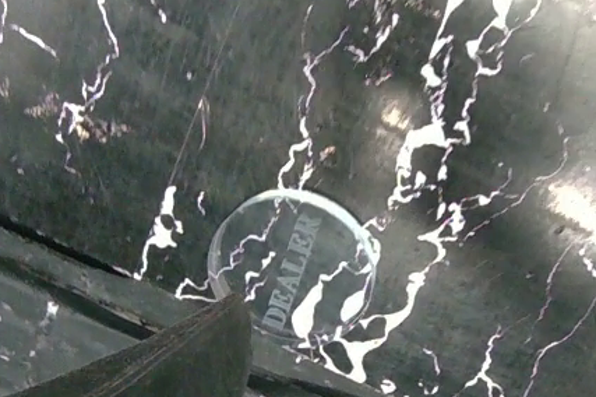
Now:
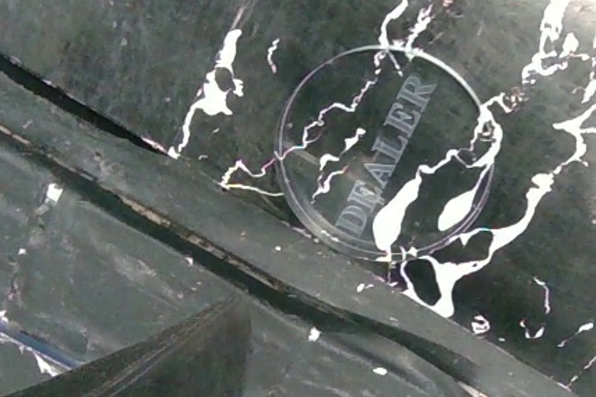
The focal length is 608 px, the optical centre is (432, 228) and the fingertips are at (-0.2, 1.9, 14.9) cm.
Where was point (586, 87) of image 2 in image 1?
[438, 208]
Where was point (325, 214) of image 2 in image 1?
[255, 314]
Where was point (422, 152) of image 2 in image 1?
[320, 264]
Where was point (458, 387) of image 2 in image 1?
out of view
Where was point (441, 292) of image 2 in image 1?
[353, 364]
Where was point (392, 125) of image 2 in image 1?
[294, 249]
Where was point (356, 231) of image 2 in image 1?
[279, 326]
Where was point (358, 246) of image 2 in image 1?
[282, 336]
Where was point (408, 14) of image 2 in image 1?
[296, 167]
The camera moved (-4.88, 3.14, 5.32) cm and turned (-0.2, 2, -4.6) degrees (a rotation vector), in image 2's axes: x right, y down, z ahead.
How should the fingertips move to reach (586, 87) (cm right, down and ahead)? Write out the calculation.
Match in image 1: (438, 208)
Lens distortion: small
With the camera's turn undone = (438, 208) rotated by (0.2, -2, 4.6) degrees = (418, 206)
Shift in x = 418 − 586 = -168 px
Pixels from centre = 418 − 432 = -14 px
Depth = (focal length × move right − pixels from centre × move ahead) / shift = (608 × (-4.88) − (-14) × 5.32) / (-168) = (-2967.04 − (-74.48)) / (-168) = -2892.56 / (-168) = 17.2 cm
Right of the camera = (x − centre x) × depth / focal length = (586 − 432) × 17.2 / 608 = 4.4 cm
Down from the camera = (y − centre y) × depth / focal length = (87 − 228) × 17.2 / 608 = -4.0 cm
From the fingertips = (right, down, depth) − fingertips = (4.4, -4.0, 17.2) − (-0.2, 1.9, 14.9) = (4.6, -5.9, 2.3) cm
Between the fingers? no
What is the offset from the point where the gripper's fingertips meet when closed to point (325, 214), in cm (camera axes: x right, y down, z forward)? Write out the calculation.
Match in image 1: (255, 314)
Lens distortion: small
With the camera's turn undone = (255, 314) rotated by (0.2, -2, 4.6) degrees = (225, 297)
Shift in x = 225 − 325 = -100 px
Pixels from centre = 225 − 432 = -207 px
Depth = (focal length × move right − pixels from centre × move ahead) / shift = (608 × (-4.88) − (-207) × 5.32) / (-100) = (-2967.04 − (-1101.24)) / (-100) = -1865.8 / (-100) = 18.7 cm
Right of the camera = (x − centre x) × depth / focal length = (325 − 432) × 18.7 / 608 = -3.3 cm
Down from the camera = (y − centre y) × depth / focal length = (214 − 228) × 18.7 / 608 = -0.4 cm
From the fingertips = (right, down, depth) − fingertips = (-3.3, -0.4, 18.7) − (-0.2, 1.9, 14.9) = (-3.1, -2.3, 3.8) cm
Between the fingers? no
